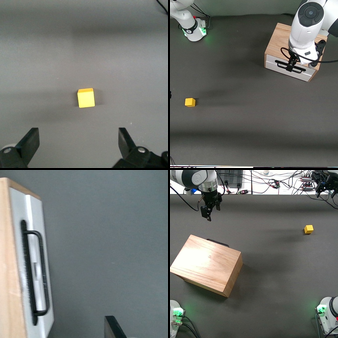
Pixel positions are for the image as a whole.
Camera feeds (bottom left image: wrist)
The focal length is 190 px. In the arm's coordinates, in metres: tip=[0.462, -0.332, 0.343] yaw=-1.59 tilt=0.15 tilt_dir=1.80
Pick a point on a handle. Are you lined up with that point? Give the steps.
Handle: at (41, 270)
Where the gripper would land: (77, 263)
Gap right in the image ~ -0.064 m
Gap up in the image ~ 0.007 m (measured in the arm's xy plane; from this camera angle, the point appears below the landing spot)
Image right, in the arm's axes = (cos(yaw), sin(yaw)) = (cos(-1.59), sin(-1.59)) = (-0.019, -1.000)
Image up, in the arm's axes = (-sin(yaw), cos(yaw)) = (1.000, -0.019)
Move = gap right * image right + gap up * image up = -0.064 * (-0.019, -1.000) + 0.007 * (1.000, -0.019) = (0.008, 0.064) m
Target = tip + move = (0.462, -0.332) + (0.008, 0.064) = (0.470, -0.268) m
Length of the move = sqrt(0.008**2 + 0.064**2) = 0.064 m
Lined up (within 0.02 m)? 0.064 >= 0.02, so no
